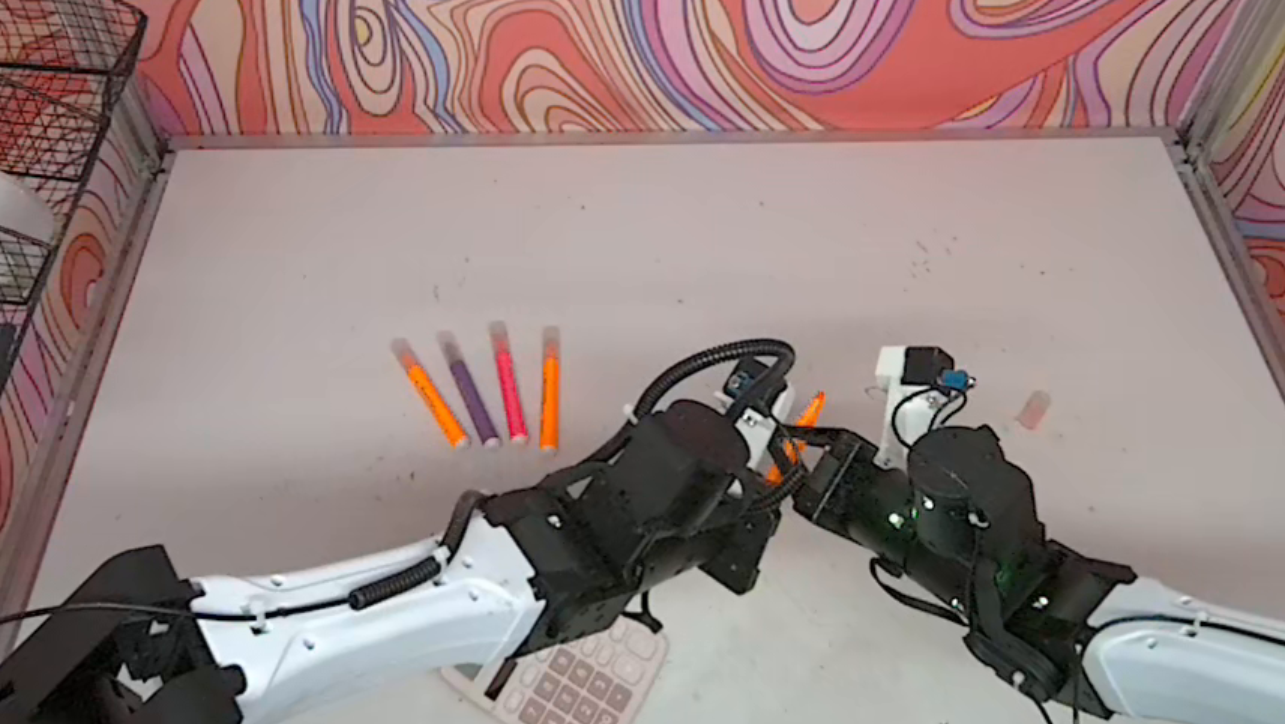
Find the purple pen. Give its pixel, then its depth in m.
(448, 346), 1.055 m
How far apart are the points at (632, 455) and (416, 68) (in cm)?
70.3
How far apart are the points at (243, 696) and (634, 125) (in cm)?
91.0
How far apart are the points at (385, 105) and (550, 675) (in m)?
0.666
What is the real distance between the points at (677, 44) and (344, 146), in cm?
40.6
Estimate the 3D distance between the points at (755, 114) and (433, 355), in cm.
47.8
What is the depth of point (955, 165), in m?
1.258
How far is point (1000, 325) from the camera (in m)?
1.083
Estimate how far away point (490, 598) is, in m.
0.551
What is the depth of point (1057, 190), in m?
1.256
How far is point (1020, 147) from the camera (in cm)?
127.8
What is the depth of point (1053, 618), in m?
0.633
